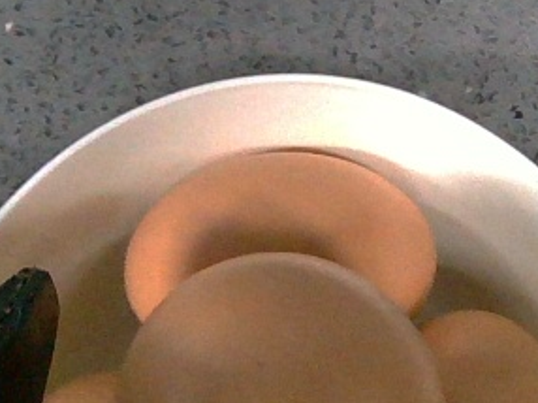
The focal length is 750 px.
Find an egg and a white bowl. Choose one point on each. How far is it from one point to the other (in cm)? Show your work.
Egg: at (307, 202), depth ~ 12.5 cm
White bowl: at (523, 257), depth ~ 12.8 cm
Difference in the image plane ~ 3.8 cm
Depth difference = 12.8 - 12.5 = 0.3 cm
Straight-line distance = sqrt(difference in the image plane**2 + depth difference**2) = sqrt(3.8**2 + 0.3**2) = 3.8 cm
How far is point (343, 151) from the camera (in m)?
0.135
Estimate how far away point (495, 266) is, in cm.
13.2
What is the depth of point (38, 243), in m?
0.121
